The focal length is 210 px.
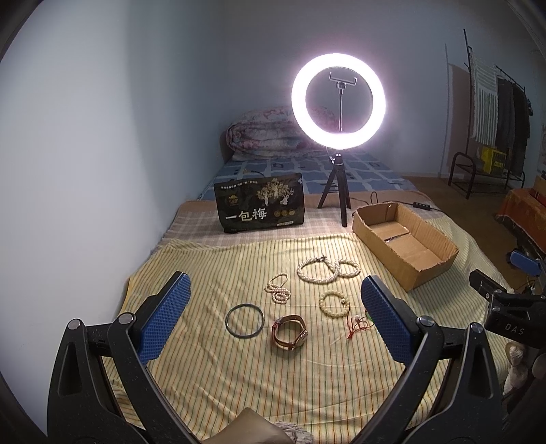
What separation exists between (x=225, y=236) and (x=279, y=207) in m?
0.168

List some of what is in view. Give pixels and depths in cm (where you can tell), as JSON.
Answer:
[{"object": "cream bead bracelet", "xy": [334, 300]}, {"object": "tripod", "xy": [338, 102]}, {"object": "brown-strap watch", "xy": [290, 332], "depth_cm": 31.5}, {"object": "black printed bag", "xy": [261, 207], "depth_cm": 56.8}, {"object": "big white bead necklace", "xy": [317, 270]}, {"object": "dark bangle", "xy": [245, 320]}]

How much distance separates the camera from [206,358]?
27.2 cm

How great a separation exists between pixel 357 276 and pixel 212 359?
32.3 centimetres

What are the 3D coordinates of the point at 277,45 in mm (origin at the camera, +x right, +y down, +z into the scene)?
(29, -1347, 1275)

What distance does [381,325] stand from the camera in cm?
7.8

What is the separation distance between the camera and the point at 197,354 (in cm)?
27.7

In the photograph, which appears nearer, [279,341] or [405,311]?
[405,311]

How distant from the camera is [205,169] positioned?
1000 mm

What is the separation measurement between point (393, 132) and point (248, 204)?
1.804 m

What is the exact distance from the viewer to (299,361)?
26.6cm

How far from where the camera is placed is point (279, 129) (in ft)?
3.994

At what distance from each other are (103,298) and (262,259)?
1.240 feet

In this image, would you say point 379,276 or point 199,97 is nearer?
point 379,276

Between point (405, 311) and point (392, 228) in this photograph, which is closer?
point (405, 311)

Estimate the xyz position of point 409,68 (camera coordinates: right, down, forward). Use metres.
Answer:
(1.274, -1.377, 1.300)

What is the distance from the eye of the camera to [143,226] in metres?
0.496

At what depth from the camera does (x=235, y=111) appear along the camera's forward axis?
5.147 ft
